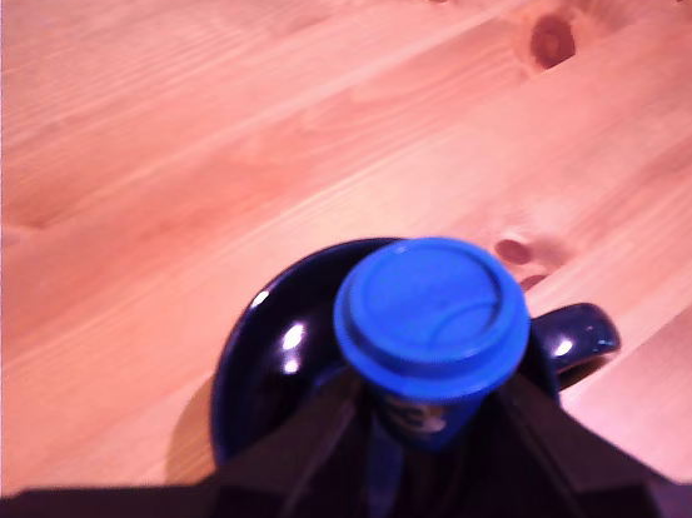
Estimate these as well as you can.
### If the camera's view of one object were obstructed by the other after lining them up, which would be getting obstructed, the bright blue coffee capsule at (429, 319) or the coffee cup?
the coffee cup

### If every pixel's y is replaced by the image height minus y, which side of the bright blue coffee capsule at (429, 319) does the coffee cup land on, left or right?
left

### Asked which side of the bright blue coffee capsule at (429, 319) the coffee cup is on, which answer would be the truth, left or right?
left

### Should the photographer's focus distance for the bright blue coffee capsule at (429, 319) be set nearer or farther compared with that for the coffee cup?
nearer

